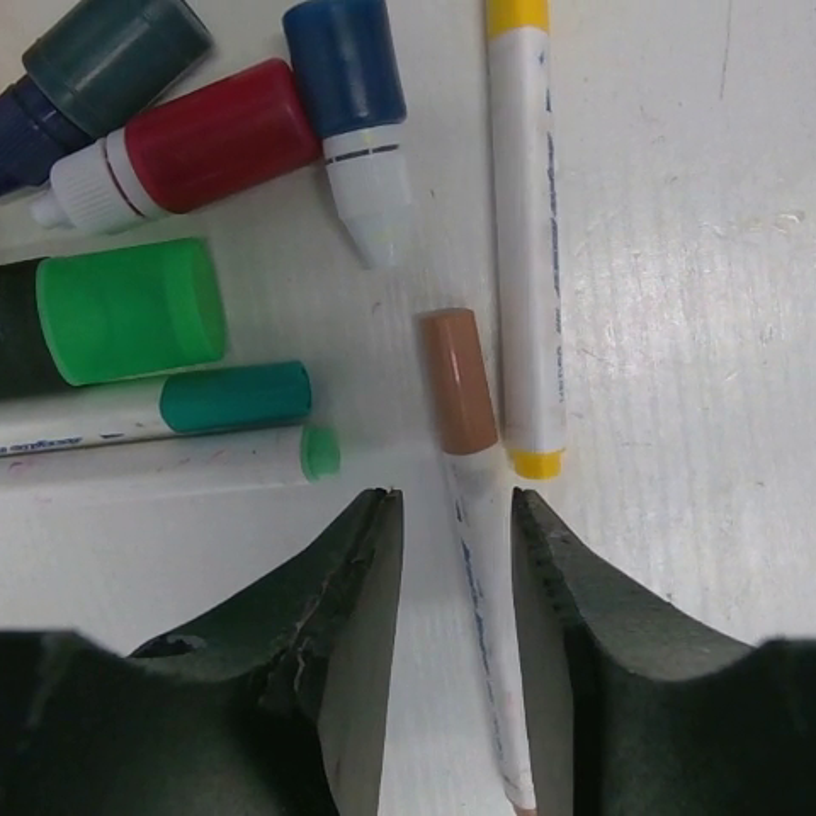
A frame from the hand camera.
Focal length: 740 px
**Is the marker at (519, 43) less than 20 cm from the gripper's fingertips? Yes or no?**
yes

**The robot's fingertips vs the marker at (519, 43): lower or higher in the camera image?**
lower

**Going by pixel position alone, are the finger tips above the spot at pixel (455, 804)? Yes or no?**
yes

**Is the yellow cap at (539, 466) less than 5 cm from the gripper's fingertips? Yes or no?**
yes

